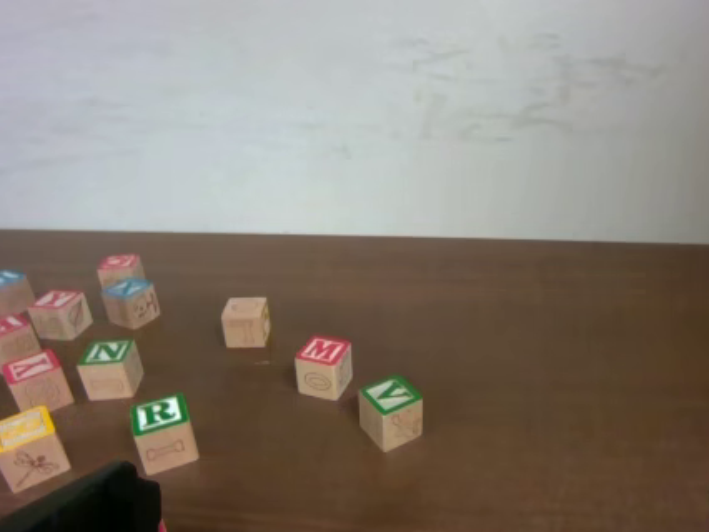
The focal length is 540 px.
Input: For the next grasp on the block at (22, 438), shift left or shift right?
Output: left
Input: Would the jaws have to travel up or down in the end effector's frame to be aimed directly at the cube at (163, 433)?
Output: down
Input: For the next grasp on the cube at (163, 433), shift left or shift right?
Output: left
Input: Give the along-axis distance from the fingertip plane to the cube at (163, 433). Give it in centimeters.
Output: 17.7 cm
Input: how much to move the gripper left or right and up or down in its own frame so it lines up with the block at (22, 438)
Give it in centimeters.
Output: left by 21.9 cm, then down by 12.6 cm
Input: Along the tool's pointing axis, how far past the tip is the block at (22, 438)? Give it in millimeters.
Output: 168 mm
